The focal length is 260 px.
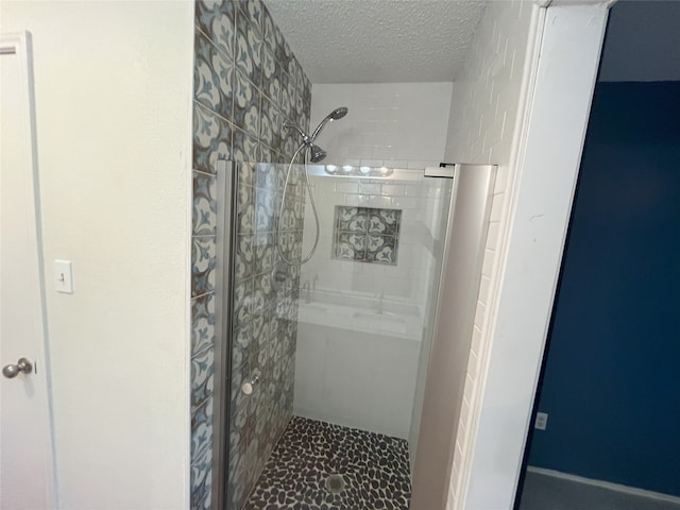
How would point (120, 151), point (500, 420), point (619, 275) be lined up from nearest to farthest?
point (500, 420) → point (120, 151) → point (619, 275)

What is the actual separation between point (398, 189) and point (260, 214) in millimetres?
953

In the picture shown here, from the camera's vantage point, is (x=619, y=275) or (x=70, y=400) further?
(x=619, y=275)

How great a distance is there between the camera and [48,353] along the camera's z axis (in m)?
1.01

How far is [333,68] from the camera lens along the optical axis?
164cm

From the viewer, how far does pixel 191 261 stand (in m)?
0.88

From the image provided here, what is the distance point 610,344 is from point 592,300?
0.29 meters

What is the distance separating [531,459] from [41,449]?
2616mm

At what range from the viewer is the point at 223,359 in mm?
1075

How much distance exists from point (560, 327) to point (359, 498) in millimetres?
1545

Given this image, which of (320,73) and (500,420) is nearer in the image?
(500,420)

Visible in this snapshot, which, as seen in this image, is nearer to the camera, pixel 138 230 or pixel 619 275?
pixel 138 230

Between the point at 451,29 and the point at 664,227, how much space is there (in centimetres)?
158

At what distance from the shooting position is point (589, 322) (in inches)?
62.5

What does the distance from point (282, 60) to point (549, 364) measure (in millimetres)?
2380

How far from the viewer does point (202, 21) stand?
81 centimetres

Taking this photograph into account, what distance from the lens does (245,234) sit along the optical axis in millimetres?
1171

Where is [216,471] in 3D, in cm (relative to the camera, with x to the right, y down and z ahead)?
(-53, 92, 113)

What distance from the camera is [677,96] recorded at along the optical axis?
55.6 inches

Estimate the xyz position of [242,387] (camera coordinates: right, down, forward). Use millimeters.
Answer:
(-452, 615, 1229)

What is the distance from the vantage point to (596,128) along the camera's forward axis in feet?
4.98

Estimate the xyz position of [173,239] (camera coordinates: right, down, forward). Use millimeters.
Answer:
(-552, -51, 877)

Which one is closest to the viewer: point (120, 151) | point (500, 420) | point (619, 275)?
point (500, 420)
